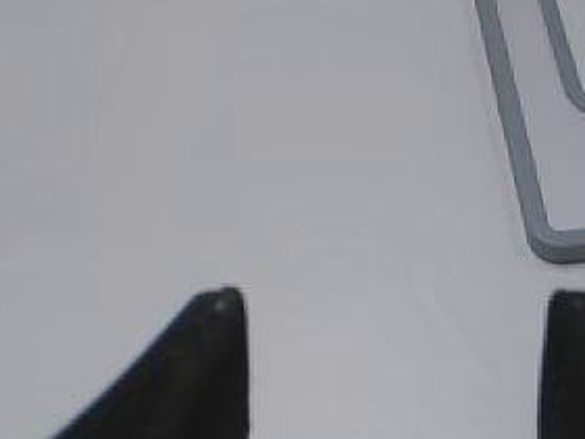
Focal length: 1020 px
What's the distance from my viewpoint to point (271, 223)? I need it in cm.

41.3

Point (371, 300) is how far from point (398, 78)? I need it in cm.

10.9

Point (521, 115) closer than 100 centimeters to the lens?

Yes

